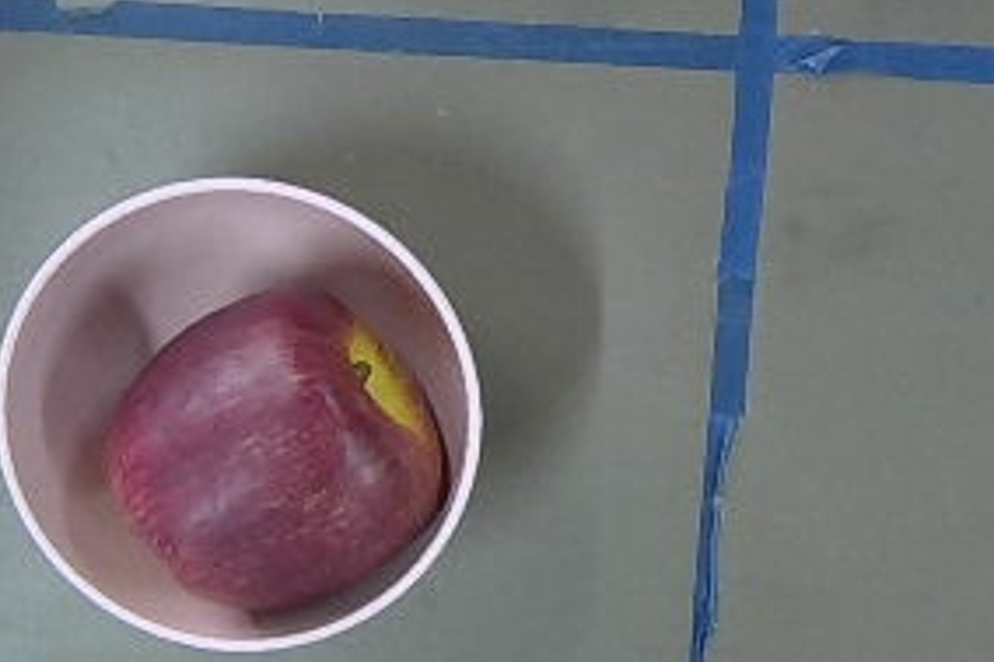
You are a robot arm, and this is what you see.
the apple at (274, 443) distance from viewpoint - 38.5 centimeters
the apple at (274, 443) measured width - 7.3 centimeters
